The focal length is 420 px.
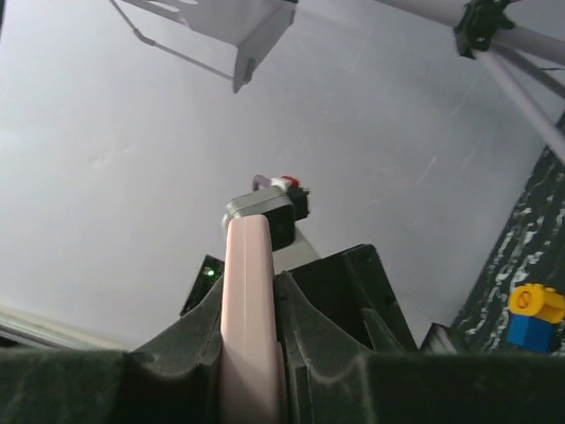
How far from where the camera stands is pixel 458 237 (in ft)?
2.52

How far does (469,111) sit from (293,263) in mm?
559

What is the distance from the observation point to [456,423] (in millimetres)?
31

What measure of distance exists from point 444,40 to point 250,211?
583mm

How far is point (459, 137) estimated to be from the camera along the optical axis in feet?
2.39

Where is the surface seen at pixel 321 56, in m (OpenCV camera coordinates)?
(0.065, -0.260, 0.708)

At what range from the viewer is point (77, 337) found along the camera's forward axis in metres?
0.84

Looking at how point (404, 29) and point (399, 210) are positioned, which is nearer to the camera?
point (404, 29)

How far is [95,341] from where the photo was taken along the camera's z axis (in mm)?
839

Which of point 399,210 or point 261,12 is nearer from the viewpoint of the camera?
point 261,12

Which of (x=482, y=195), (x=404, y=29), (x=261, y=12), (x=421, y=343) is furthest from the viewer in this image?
(x=421, y=343)

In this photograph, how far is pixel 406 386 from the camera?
3.3cm

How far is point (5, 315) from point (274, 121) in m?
0.69

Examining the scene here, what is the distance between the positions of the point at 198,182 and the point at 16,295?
471mm

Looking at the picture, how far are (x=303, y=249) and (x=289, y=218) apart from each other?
3.0 cm

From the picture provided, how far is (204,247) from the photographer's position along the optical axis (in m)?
0.79

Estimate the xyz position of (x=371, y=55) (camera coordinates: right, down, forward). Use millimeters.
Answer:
(147, -259, 705)

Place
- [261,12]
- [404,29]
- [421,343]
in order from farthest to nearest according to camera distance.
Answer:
1. [421,343]
2. [404,29]
3. [261,12]

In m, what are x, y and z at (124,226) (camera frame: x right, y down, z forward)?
(-0.306, 0.028, 0.790)

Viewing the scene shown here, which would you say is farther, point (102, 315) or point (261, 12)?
point (102, 315)

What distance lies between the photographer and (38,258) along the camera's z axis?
2.669ft

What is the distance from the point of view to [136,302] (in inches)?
32.49

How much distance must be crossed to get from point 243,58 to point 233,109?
0.46 metres
